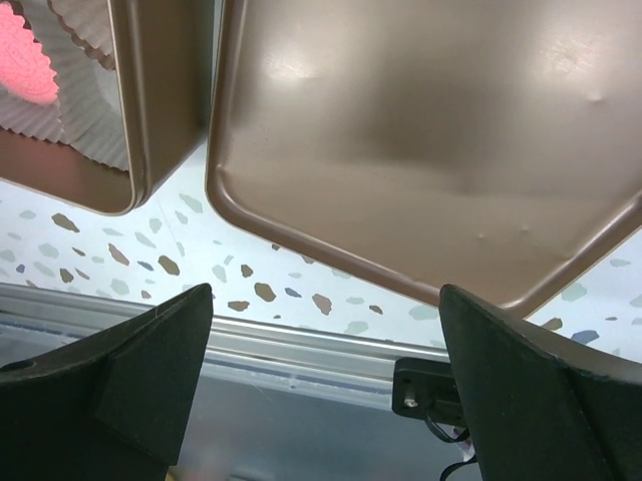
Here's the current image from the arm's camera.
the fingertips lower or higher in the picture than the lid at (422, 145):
lower
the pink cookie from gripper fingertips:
7 inches
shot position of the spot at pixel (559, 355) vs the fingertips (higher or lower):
lower
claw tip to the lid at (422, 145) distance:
3 inches
